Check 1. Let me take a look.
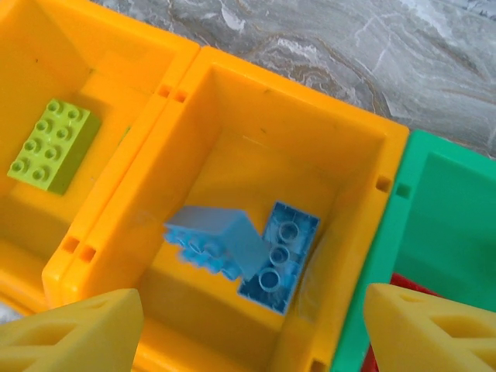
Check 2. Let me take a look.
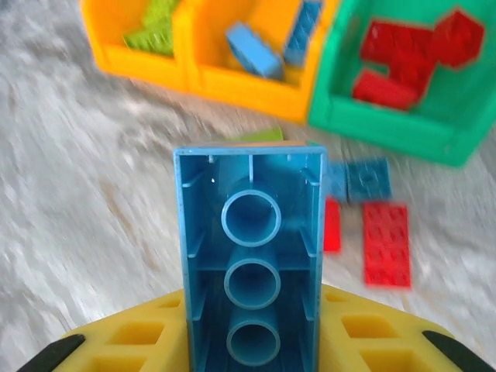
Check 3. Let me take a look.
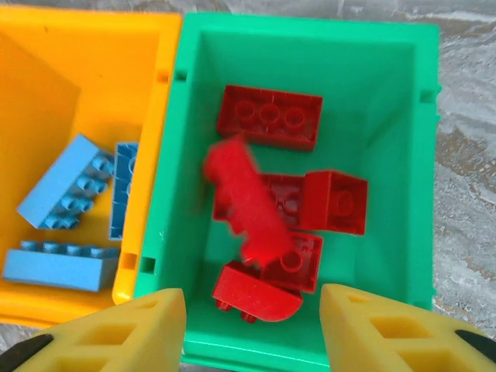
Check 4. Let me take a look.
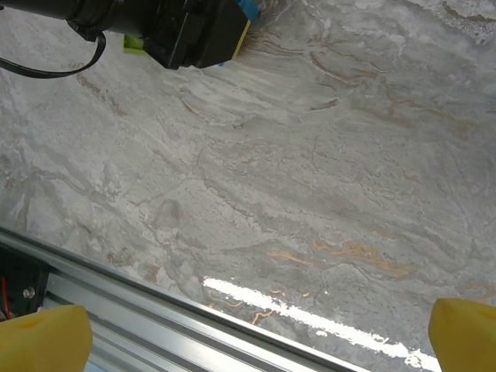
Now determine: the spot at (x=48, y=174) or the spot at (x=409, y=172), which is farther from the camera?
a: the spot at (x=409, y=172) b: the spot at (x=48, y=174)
b
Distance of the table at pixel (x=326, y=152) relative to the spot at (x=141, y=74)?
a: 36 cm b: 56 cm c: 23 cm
c
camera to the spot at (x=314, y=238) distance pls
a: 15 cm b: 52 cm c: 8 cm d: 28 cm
d
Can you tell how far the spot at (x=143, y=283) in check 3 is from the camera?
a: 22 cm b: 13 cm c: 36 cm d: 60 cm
b
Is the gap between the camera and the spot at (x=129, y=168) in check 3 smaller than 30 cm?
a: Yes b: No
a
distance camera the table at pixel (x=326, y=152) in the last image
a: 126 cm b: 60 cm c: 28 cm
c
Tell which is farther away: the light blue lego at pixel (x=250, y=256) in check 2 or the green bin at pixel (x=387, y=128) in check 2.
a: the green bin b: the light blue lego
a
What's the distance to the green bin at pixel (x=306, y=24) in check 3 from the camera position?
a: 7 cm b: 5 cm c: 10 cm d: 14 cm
d
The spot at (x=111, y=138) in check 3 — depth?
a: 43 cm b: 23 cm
b
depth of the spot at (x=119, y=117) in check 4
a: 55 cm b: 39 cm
b
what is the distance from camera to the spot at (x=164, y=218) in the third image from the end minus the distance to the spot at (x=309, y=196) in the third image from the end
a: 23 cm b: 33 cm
a
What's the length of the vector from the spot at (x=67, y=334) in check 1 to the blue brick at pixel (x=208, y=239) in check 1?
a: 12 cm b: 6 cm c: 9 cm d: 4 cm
c
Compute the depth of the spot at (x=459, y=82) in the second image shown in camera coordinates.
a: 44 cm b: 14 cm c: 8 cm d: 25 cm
d
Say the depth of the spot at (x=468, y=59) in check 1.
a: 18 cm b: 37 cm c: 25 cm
c
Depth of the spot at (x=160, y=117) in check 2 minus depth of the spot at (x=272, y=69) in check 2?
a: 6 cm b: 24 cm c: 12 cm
a
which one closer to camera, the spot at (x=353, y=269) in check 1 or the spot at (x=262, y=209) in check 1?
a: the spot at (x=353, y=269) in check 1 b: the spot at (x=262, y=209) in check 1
a
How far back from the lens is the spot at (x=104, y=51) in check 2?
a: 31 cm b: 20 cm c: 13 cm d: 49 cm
a
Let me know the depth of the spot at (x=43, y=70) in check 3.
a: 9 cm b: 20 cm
b
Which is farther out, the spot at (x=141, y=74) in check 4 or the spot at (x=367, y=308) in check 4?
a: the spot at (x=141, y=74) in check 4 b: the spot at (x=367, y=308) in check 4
a
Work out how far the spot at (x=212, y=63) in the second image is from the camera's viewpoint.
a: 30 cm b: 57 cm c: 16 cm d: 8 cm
a
